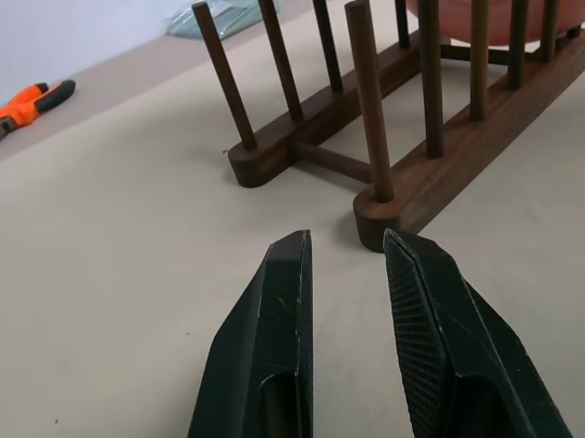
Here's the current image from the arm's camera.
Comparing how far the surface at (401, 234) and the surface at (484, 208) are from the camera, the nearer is the surface at (401, 234).
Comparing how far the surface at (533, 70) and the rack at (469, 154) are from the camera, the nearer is the rack at (469, 154).
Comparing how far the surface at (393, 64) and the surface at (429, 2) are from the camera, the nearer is the surface at (429, 2).
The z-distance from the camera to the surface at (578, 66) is 243 mm.
